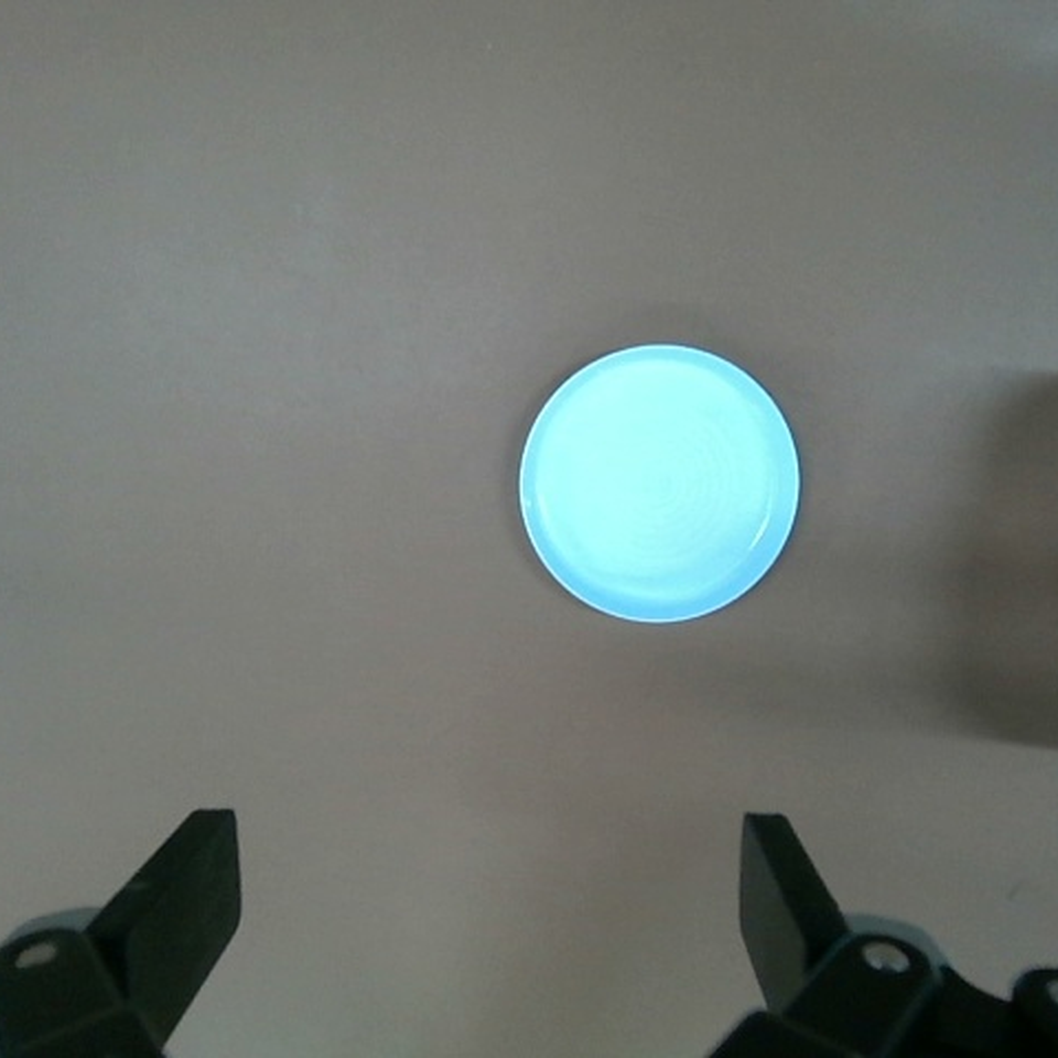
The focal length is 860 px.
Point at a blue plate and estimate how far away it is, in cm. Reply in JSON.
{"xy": [662, 479], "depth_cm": 58.3}
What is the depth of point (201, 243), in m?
0.58
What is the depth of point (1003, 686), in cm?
59.6
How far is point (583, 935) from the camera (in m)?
0.64
